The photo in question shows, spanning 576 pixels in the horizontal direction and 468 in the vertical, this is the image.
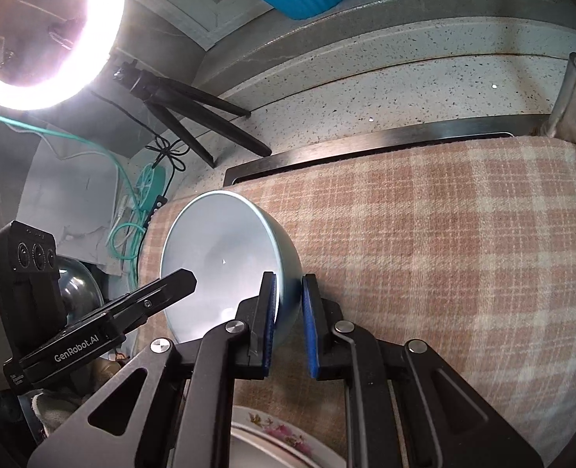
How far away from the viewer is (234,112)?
0.313 metres

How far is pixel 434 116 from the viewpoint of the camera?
0.181 meters

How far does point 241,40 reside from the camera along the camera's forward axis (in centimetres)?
25.8

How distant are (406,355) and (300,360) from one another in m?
0.129

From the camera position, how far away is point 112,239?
1.273ft

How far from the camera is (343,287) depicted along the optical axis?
17.1cm

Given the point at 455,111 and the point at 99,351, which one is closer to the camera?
the point at 99,351

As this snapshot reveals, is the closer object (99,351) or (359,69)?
(99,351)

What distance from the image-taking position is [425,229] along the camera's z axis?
0.480 feet

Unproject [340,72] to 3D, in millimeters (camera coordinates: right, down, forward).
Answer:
(64, -194, 240)

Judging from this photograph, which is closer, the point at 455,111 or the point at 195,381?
the point at 195,381

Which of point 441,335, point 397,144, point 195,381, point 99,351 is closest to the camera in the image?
point 195,381

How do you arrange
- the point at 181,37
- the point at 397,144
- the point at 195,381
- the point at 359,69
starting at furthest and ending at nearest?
the point at 181,37 → the point at 359,69 → the point at 397,144 → the point at 195,381

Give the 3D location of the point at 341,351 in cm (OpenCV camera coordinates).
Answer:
(1.8, 4.0, 7.3)

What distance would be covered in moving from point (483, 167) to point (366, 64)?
0.185m

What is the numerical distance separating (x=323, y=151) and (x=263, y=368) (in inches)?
8.73

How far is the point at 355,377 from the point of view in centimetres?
5.8

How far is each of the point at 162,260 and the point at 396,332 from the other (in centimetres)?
17.3

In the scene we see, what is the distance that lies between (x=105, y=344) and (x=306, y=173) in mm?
205

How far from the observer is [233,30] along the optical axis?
0.929 feet

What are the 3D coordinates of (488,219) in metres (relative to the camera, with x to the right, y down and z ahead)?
(0.134, -0.007, 0.120)

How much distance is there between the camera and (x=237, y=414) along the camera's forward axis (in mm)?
167

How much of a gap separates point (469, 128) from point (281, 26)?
242 millimetres
